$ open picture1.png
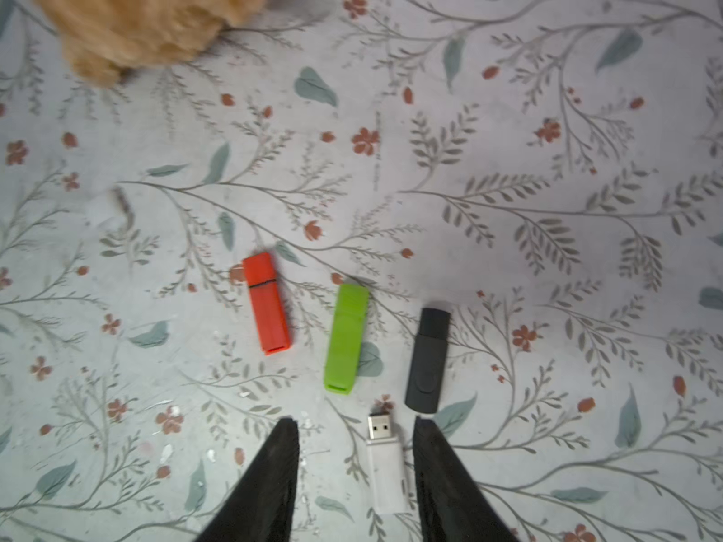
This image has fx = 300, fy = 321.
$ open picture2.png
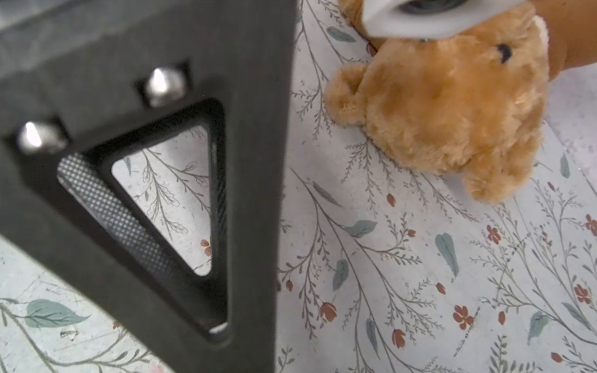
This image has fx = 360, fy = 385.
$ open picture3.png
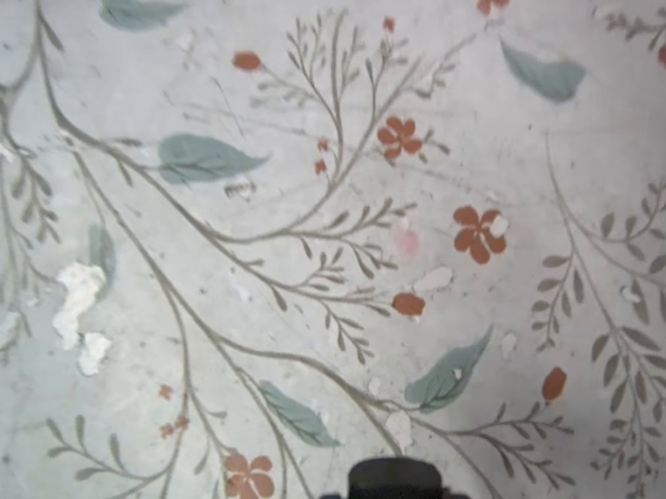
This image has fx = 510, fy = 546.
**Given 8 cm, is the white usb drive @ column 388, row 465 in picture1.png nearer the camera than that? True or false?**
False

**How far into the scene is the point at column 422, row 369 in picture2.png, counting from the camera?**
About 26.1 cm

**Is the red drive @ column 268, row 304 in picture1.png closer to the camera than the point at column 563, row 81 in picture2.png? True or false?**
True

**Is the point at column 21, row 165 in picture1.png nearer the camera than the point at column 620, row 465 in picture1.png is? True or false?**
False

